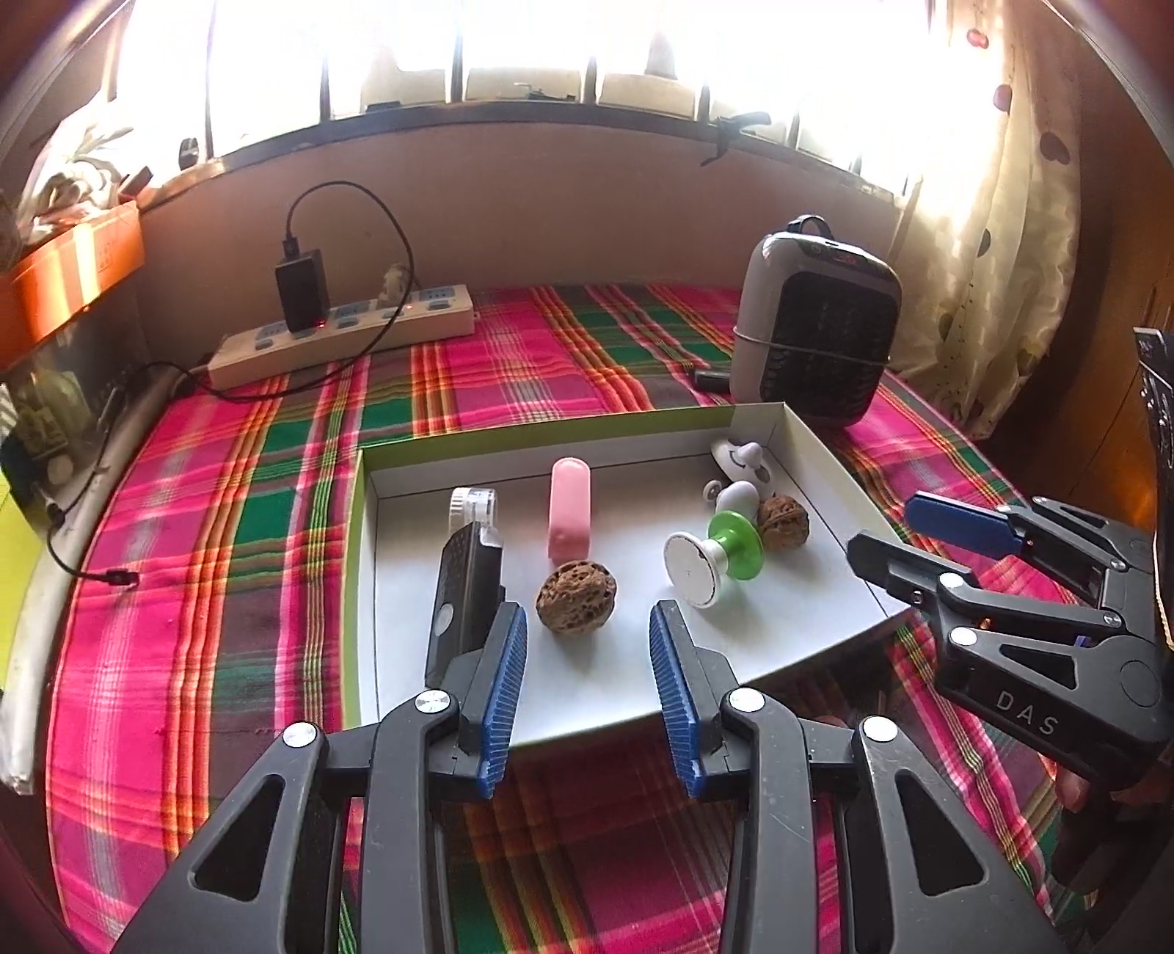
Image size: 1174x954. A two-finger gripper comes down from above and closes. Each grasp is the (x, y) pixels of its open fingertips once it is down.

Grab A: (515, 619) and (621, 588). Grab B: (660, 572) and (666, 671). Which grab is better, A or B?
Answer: A

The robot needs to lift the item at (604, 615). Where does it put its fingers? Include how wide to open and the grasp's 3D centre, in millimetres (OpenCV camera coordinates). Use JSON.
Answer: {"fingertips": [[542, 552], [616, 686]], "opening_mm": 69, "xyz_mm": [-4, 46, 177]}

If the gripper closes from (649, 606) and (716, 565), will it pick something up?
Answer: Yes

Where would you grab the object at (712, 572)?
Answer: [[663, 641], [722, 556]]

